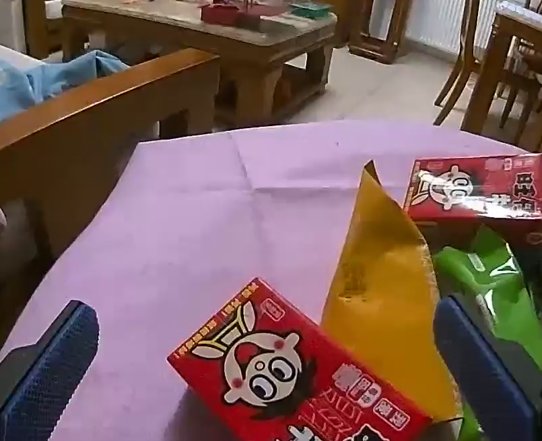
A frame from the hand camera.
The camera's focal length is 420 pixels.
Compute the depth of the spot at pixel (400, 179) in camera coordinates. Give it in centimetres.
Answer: approximately 35.3 cm
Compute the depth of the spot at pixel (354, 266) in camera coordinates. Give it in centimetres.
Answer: approximately 20.4 cm
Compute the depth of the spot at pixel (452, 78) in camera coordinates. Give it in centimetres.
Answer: approximately 241.0 cm
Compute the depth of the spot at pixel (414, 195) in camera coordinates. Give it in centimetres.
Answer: approximately 24.7 cm
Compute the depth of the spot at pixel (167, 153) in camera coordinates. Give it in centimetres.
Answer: approximately 34.0 cm
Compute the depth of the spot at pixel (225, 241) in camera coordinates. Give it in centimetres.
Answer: approximately 27.0 cm
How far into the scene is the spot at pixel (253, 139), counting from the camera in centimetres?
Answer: approximately 37.4 cm
